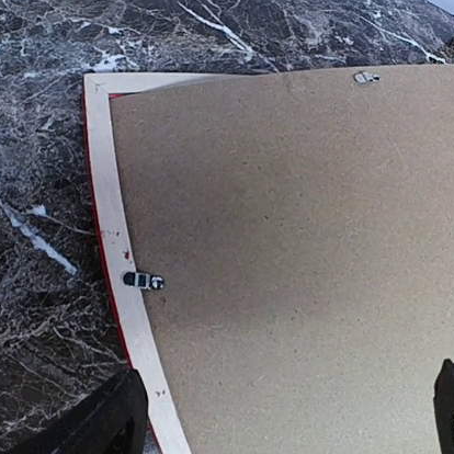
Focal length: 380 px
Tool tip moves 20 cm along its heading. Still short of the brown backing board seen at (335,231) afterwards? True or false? false
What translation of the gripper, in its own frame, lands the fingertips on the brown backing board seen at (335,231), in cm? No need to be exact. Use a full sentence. Move 3 cm to the right, 3 cm down and 14 cm forward.
